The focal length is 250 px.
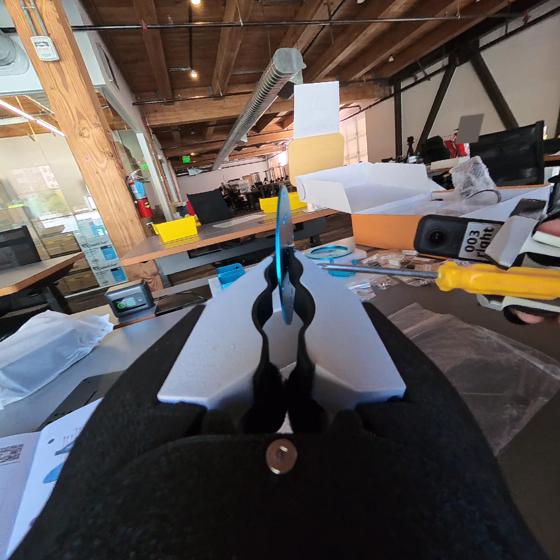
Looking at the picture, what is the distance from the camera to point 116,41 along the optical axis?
4.031m

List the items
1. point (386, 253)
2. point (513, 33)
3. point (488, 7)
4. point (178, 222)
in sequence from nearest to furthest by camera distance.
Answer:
point (386, 253)
point (178, 222)
point (488, 7)
point (513, 33)

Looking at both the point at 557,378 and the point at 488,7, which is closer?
the point at 557,378

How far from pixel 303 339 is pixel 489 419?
215mm

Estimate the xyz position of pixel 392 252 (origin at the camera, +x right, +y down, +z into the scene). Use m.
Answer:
(0.261, -0.064, 0.570)

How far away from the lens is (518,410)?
0.197 m

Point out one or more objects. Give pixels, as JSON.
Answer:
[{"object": "blue disc", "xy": [285, 258]}]

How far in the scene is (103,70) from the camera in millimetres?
3228

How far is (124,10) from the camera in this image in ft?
11.431

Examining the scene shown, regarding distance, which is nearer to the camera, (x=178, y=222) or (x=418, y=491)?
(x=418, y=491)

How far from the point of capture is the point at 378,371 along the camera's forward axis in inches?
2.75

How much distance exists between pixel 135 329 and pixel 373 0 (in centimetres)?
608.6

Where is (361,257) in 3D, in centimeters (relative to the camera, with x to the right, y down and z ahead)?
(19.4, -5.3, 58.5)

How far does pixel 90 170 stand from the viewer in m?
2.133

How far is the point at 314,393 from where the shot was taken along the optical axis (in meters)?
0.073

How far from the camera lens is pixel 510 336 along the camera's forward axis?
10.71 inches

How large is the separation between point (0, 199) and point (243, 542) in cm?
483.3

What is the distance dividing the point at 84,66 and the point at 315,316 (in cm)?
307.5
